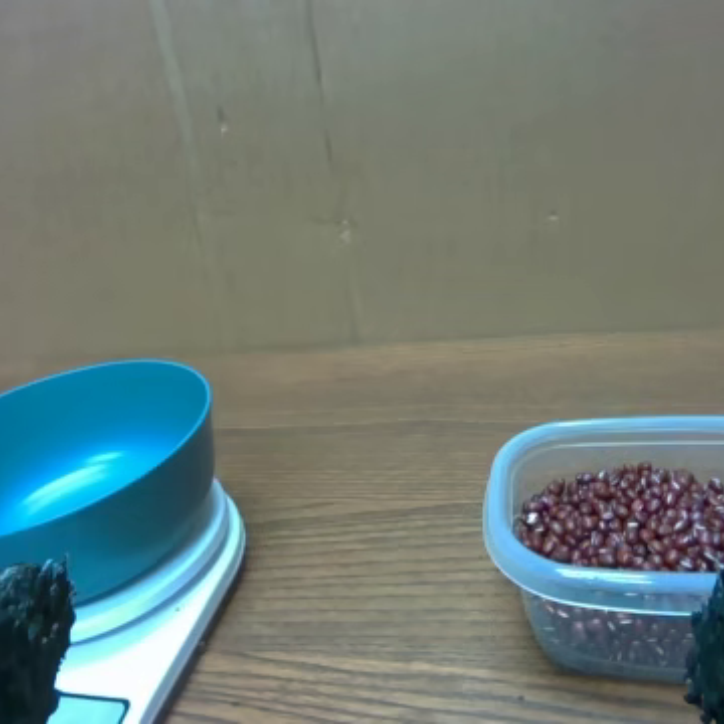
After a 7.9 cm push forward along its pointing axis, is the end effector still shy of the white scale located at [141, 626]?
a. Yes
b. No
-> a.
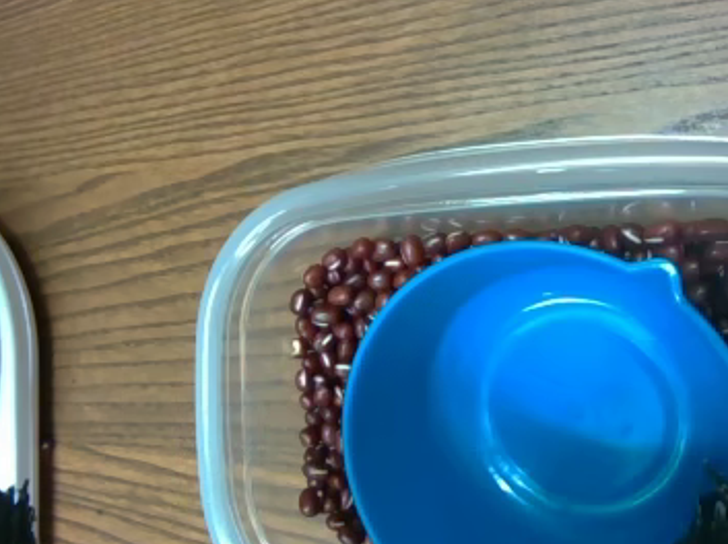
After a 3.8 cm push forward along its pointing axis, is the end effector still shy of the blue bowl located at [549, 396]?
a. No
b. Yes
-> b.
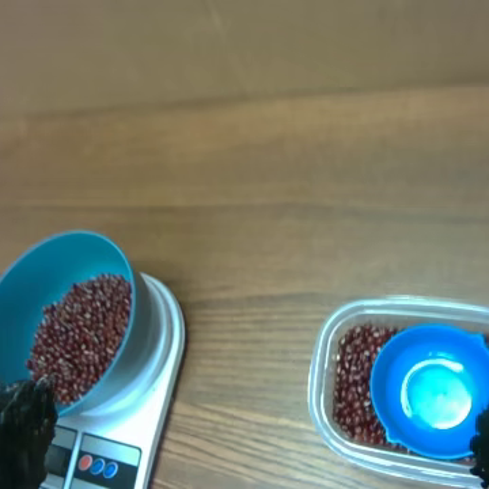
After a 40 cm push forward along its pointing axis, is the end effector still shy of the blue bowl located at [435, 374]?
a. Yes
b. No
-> b.
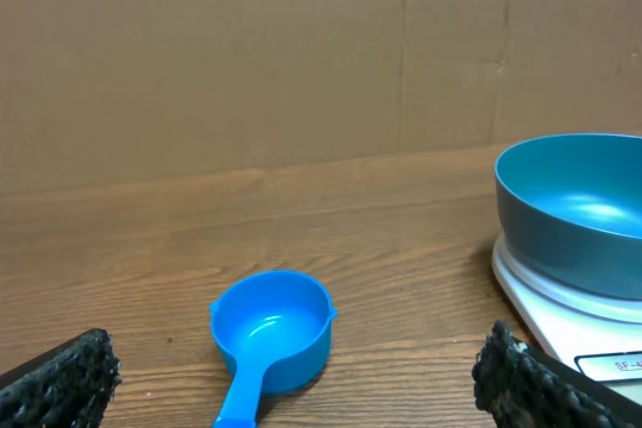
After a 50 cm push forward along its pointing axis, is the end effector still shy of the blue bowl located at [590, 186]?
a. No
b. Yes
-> a.
